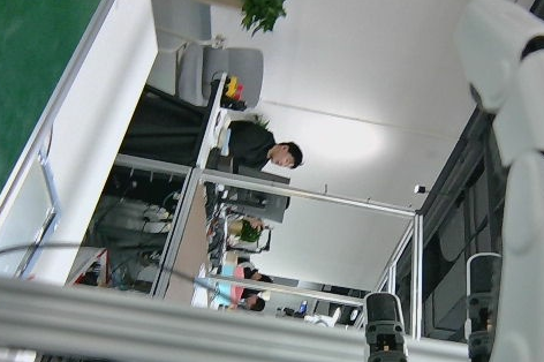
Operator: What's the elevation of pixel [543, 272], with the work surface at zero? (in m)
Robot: 0.239 m
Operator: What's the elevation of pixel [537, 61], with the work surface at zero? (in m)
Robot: 0.242 m
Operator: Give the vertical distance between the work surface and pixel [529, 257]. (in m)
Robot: 0.237 m
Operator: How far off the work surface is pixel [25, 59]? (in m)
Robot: 0.000 m
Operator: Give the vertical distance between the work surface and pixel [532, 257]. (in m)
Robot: 0.238 m
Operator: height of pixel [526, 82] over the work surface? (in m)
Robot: 0.239 m
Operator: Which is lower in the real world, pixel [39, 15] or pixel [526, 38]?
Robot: pixel [39, 15]
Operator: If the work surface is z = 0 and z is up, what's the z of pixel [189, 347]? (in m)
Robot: 0.135 m
